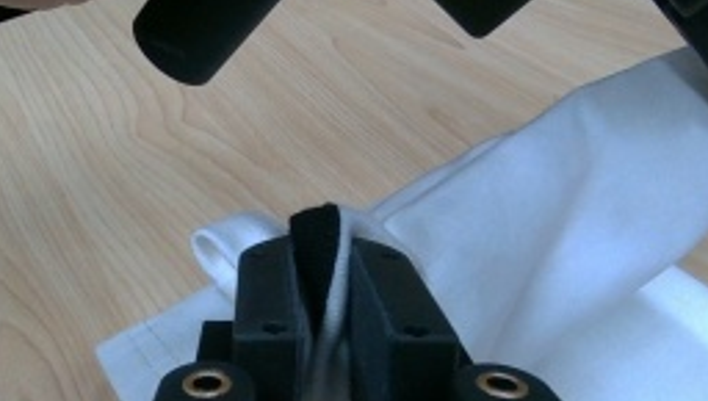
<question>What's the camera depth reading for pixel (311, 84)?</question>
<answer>Pixel (311, 84) lies at roughly 13.4 in from the camera.</answer>
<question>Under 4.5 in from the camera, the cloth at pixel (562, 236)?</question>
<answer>no</answer>
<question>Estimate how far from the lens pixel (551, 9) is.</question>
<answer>Pixel (551, 9) appears at a camera distance of 15.6 in.</answer>
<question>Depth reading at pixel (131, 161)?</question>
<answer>The distance from the camera to pixel (131, 161) is 11.5 in.</answer>
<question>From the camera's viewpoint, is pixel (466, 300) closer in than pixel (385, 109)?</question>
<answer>yes</answer>
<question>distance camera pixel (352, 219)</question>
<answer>In camera coordinates, pixel (352, 219) has a depth of 4.6 in.</answer>
